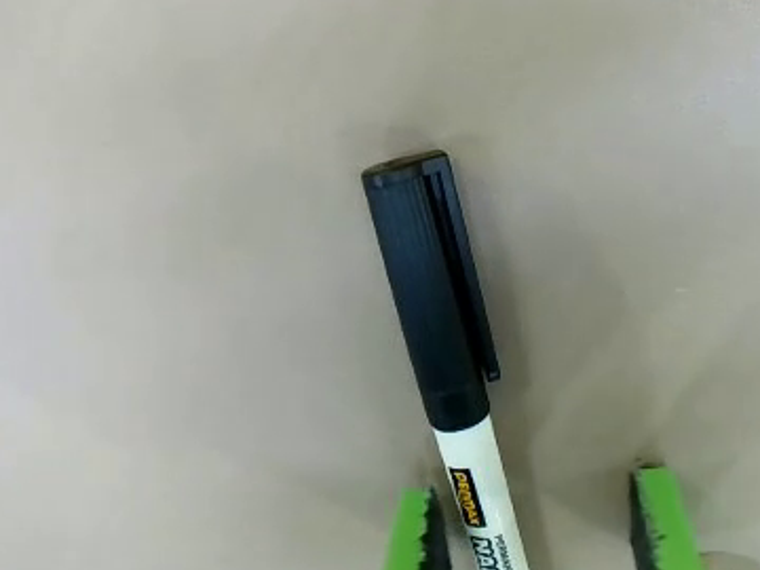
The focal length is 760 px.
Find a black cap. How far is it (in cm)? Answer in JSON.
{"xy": [412, 191], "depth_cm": 12.8}
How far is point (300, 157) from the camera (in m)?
0.139
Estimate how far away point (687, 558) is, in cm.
11.1
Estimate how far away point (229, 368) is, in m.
0.155
